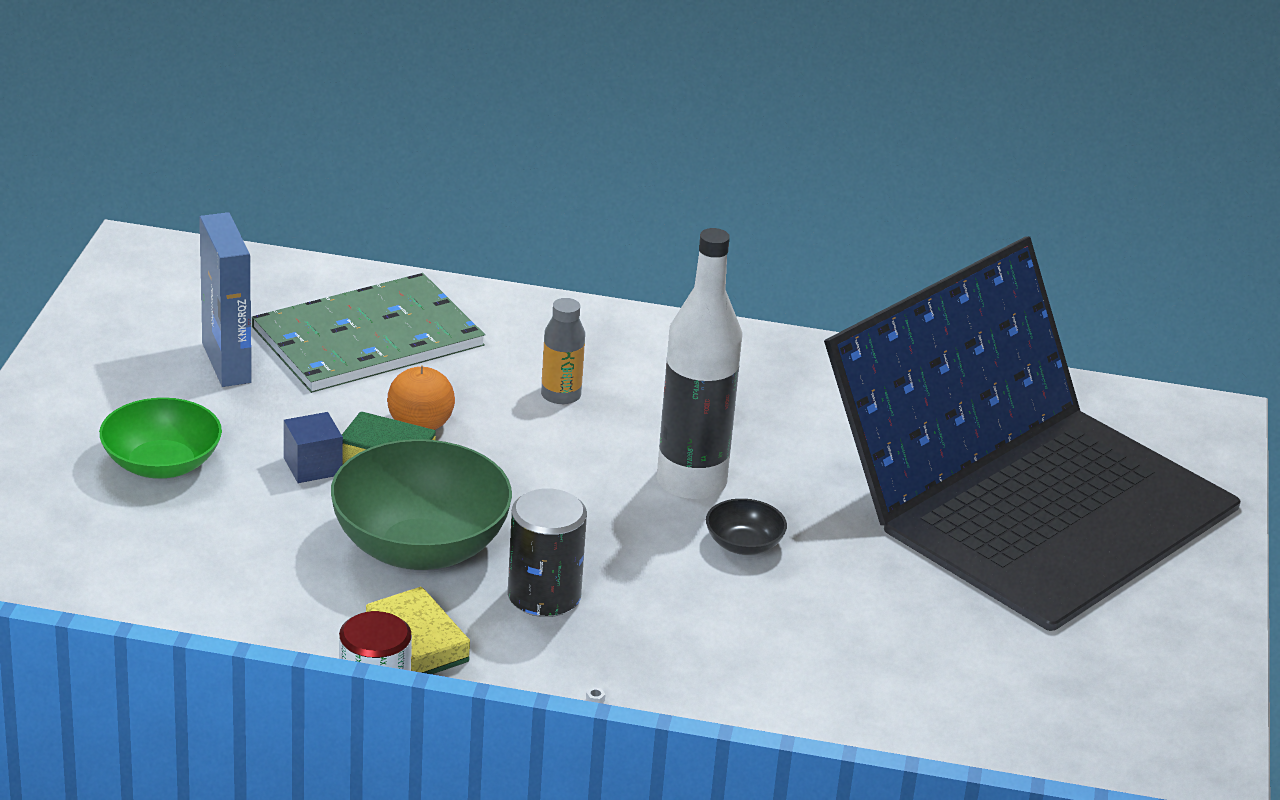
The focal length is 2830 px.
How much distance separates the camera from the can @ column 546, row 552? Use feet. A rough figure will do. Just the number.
9
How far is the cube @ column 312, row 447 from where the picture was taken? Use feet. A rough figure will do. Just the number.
10
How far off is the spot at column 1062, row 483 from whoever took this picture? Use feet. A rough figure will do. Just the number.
10
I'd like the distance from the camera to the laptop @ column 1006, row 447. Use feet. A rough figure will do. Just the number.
10
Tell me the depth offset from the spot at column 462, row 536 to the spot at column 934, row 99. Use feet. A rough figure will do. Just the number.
8
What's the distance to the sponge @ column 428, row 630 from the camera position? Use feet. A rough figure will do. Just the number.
9
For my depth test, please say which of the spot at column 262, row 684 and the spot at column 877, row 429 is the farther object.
spot at column 877, row 429
